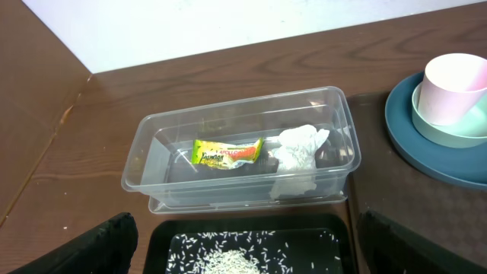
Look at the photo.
- Which half of the frame is the worse place to drop a tool that must not touch the cup, right or left?
= right
- If the white tissue were removed, would the number of items to the left of the gripper, from the camera's view, go down?
= no
- If this photo were mirrored by mistake, on which side of the cup would the white tissue appear, right or left?
= right
- If the photo were read like a map with north at the top, which of the cup or the white tissue would be further south?
= the white tissue
